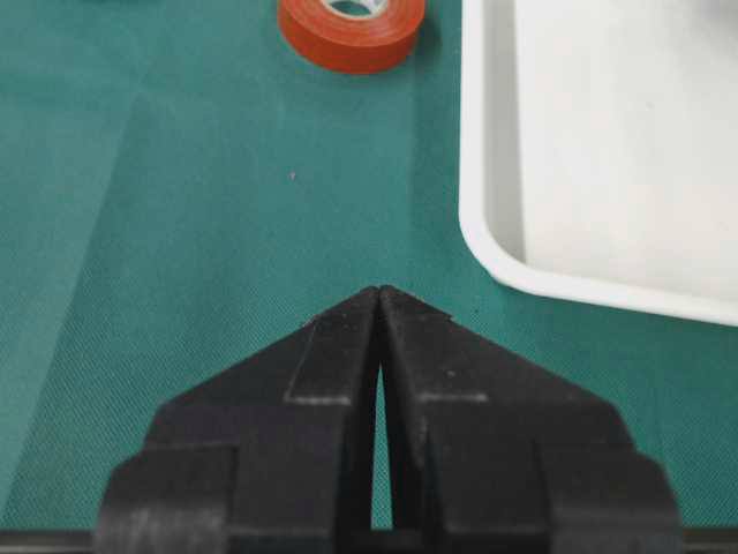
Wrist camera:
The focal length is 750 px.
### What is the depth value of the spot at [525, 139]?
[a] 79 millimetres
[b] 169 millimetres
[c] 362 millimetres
c

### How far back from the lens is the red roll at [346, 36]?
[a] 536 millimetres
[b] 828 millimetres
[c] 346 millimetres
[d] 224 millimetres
c

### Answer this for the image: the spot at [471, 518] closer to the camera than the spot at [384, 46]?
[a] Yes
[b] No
a

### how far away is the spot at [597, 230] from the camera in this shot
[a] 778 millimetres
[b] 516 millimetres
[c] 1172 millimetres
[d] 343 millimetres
d

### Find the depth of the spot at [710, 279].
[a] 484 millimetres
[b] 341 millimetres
b

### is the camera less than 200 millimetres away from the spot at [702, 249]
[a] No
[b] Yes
a

